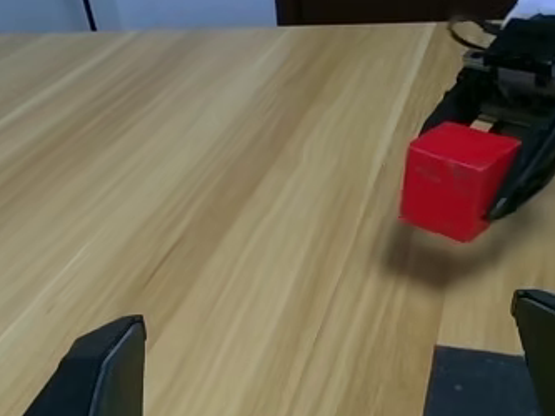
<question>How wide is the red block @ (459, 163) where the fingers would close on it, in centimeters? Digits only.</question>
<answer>4.3</answer>
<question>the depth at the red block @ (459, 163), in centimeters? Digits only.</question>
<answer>29.6</answer>
